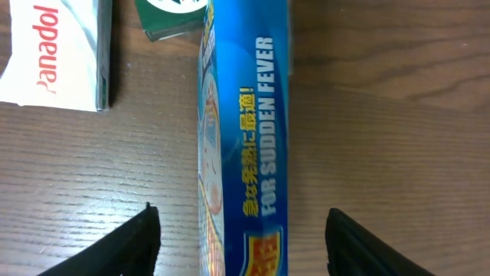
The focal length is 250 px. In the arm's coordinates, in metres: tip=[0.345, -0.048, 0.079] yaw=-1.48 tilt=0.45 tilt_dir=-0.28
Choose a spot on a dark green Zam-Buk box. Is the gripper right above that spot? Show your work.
Dark green Zam-Buk box: at (172, 18)
Where the gripper would land: (242, 228)
Error right in the picture ≈ -0.033 m
Error up in the picture ≈ 0.106 m
Picture right, in the arm's axes = (cos(yaw), sin(yaw)) = (cos(-1.48), sin(-1.48)) = (0.091, -0.996)
Picture up, in the arm's axes = (-sin(yaw), cos(yaw)) = (0.996, 0.091)
Move = error right × picture right + error up × picture up = -0.033 × (0.091, -0.996) + 0.106 × (0.996, 0.091) = (0.103, 0.043) m
Goal = tip + move = (0.345, -0.048) + (0.103, 0.043) = (0.448, -0.005) m
Length of the move = √(0.103² + 0.043²) = 0.112 m
Lined up (within 0.02 m)? 0.112 ≥ 0.02, so no
